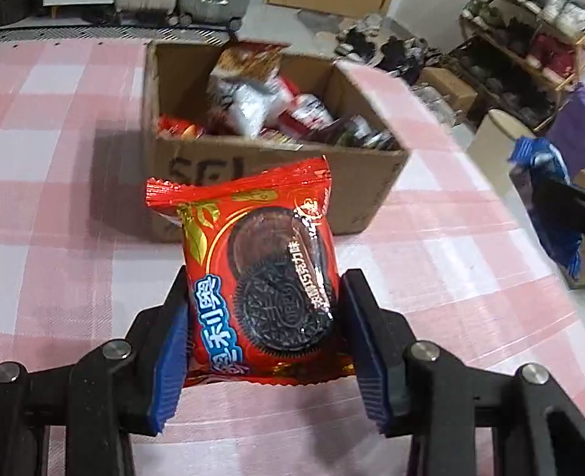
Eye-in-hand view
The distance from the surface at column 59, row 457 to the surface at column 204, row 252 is 19.5 cm.
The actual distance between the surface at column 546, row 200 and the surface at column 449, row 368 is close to 14.9 cm.
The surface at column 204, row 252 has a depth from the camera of 10.3 cm.
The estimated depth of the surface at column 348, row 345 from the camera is 10.0 cm.
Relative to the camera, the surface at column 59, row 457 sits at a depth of 17.9 cm.
